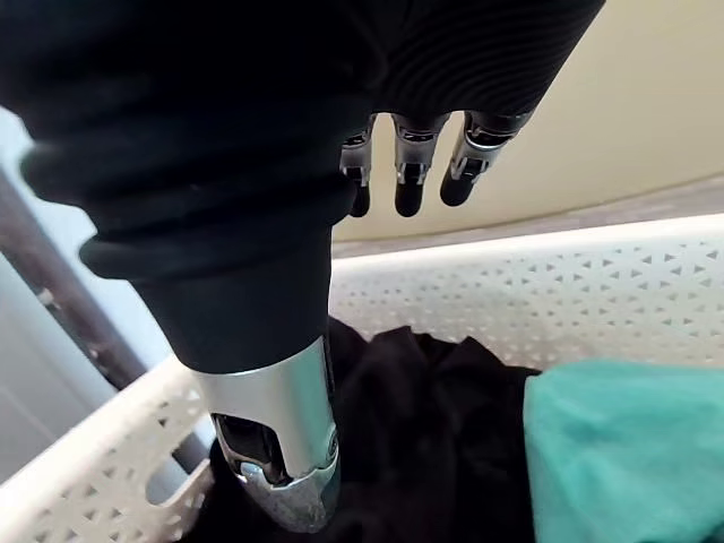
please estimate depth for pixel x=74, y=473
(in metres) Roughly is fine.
approx. 0.12 metres

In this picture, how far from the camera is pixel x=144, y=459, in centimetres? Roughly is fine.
approx. 14 centimetres

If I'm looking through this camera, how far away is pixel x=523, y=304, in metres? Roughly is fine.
approx. 0.19 metres

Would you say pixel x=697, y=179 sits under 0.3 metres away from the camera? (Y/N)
Y

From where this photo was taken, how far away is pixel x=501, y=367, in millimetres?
approx. 208 millimetres

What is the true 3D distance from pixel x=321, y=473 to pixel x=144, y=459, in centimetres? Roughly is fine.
approx. 10 centimetres

